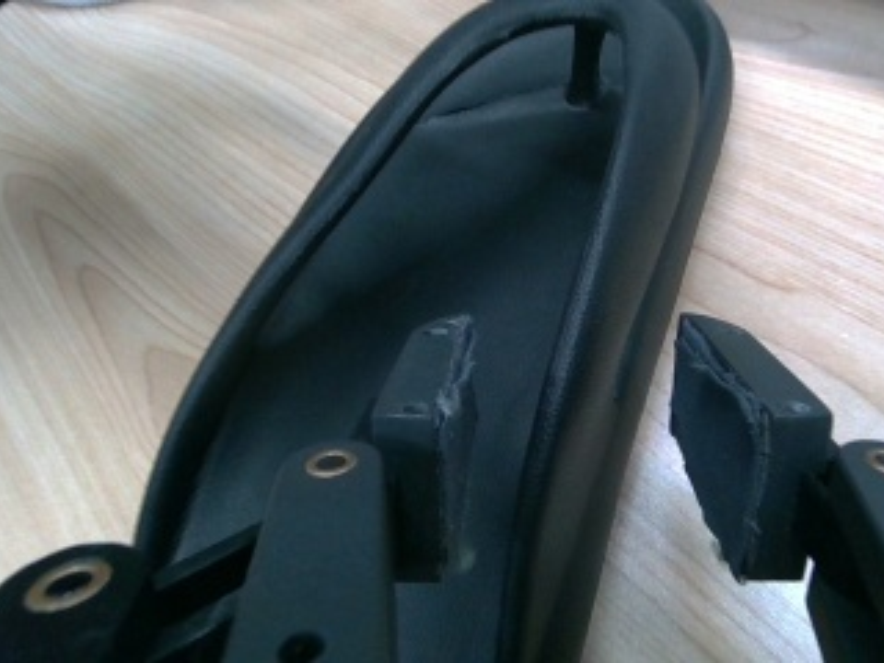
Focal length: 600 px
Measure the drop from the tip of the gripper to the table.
4.1 centimetres
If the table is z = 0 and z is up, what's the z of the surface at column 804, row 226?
0.0 centimetres
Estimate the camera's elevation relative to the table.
14.1 centimetres
